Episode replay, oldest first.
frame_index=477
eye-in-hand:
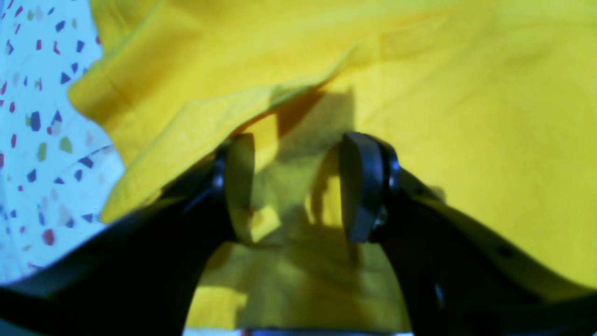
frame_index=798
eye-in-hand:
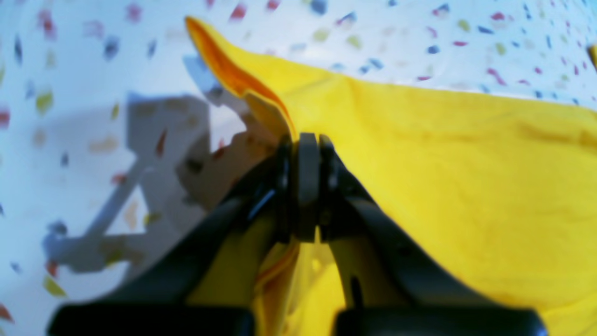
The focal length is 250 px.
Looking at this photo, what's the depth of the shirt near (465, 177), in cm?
approximately 18 cm
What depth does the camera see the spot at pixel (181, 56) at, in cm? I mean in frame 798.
approximately 15 cm
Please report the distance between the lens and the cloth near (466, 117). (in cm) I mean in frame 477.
approximately 12 cm
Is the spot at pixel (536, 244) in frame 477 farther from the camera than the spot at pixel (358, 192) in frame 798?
yes
